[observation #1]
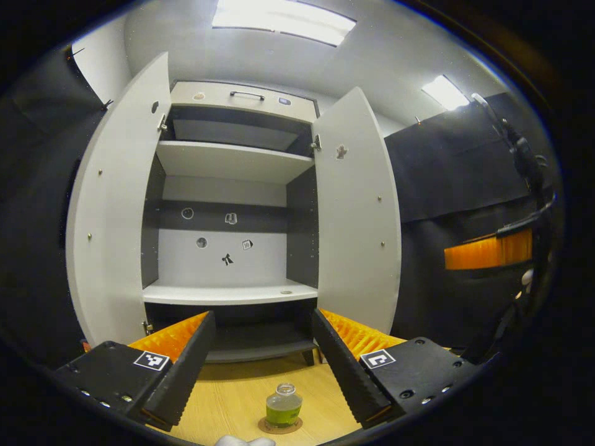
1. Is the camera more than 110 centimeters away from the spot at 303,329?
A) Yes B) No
B
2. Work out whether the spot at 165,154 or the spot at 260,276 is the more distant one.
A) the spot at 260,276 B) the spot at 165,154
A
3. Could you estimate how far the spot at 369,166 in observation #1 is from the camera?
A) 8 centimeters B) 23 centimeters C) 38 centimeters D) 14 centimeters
C
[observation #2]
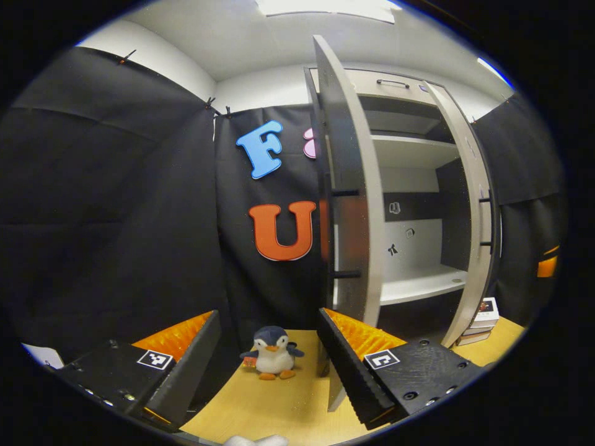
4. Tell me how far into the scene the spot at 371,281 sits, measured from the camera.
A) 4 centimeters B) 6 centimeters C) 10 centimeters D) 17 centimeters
D
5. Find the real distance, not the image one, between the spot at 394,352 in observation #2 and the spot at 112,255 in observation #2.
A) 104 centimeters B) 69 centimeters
B
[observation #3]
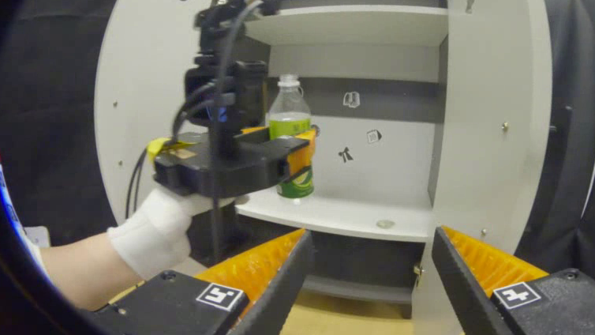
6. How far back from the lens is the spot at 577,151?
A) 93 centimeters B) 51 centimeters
B
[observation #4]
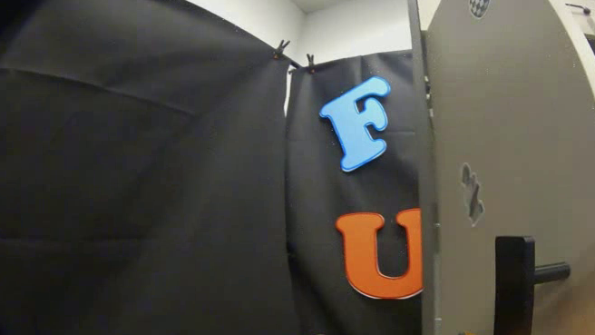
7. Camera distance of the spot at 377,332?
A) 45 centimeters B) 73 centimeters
B
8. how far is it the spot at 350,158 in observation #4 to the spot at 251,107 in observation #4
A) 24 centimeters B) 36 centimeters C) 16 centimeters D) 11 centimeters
B
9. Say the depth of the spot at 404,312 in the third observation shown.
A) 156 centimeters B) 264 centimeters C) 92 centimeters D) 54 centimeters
D
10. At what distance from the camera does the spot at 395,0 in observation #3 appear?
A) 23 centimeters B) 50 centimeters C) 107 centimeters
B
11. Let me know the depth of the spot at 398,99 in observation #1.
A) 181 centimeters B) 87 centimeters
A
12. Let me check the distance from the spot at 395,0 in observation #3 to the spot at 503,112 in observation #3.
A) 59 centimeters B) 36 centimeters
A
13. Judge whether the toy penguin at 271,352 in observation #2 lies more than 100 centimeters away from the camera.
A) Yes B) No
B
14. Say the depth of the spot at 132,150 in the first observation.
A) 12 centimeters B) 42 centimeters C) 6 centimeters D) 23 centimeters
D
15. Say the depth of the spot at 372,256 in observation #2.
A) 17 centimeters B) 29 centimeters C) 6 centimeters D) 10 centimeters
A
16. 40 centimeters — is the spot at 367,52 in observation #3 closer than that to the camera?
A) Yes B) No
B
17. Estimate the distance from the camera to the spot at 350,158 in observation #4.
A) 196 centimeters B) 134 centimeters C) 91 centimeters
C
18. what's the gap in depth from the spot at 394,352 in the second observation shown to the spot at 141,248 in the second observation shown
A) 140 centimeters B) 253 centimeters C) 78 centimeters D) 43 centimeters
D
